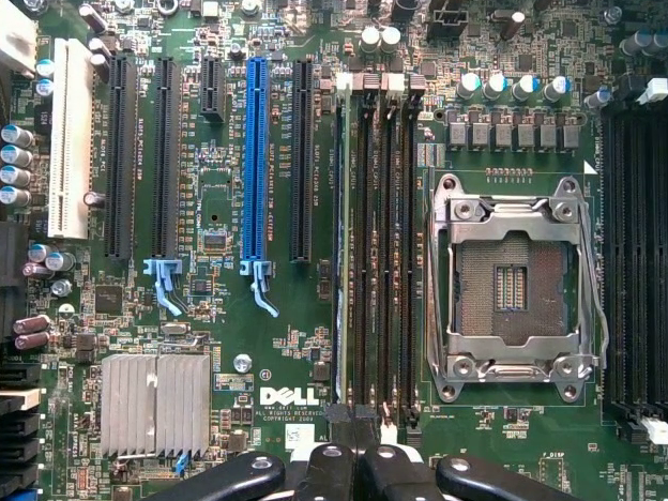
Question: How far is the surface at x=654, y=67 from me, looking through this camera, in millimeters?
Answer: 200 mm.

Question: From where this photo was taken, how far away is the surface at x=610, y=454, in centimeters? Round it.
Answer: 19 cm.

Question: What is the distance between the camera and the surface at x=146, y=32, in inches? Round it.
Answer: 8 in.

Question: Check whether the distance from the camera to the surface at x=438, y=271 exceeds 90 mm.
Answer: Yes.

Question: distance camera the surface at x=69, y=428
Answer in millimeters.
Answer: 186 mm.

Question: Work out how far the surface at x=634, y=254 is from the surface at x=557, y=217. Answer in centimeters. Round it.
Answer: 4 cm.

